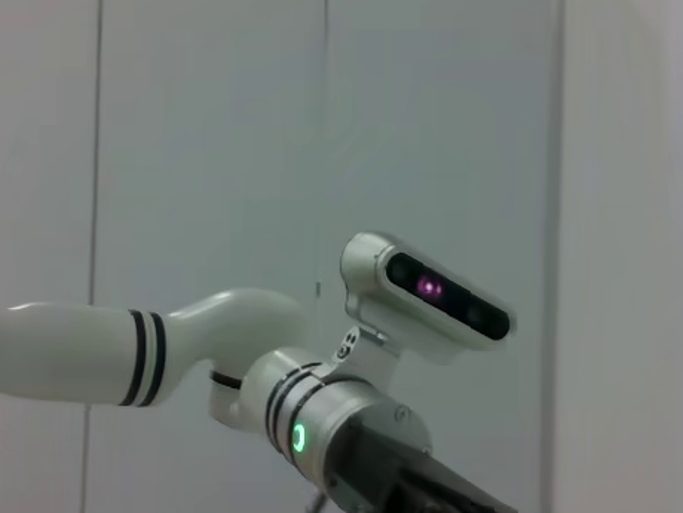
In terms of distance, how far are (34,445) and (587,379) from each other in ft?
2.672

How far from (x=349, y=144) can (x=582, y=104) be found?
1.123ft

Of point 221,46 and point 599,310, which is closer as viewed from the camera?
point 599,310

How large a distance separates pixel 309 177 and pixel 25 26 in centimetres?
51.0

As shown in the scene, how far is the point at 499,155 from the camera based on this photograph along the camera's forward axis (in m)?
1.334

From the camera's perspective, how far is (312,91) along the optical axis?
4.503 feet

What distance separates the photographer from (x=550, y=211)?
1.313 m

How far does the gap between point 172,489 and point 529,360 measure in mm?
559

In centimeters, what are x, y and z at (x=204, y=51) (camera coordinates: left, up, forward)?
(21.1, 31.4, 139.7)

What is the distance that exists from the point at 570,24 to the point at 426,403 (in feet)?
1.876

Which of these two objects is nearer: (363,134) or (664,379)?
(664,379)

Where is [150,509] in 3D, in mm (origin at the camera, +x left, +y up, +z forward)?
(284, -376, 1327)

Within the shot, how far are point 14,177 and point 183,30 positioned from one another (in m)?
0.346

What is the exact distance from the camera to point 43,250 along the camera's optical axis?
138.6 cm

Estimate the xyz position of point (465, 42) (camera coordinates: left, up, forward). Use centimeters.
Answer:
(-18.4, 31.8, 135.8)

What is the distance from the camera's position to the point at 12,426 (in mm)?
1361

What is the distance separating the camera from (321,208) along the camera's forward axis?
1.351 meters

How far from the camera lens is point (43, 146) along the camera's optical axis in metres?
1.404

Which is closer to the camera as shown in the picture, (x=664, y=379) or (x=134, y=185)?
(x=664, y=379)

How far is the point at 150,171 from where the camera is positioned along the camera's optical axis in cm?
138.4

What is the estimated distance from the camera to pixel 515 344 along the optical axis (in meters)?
1.302
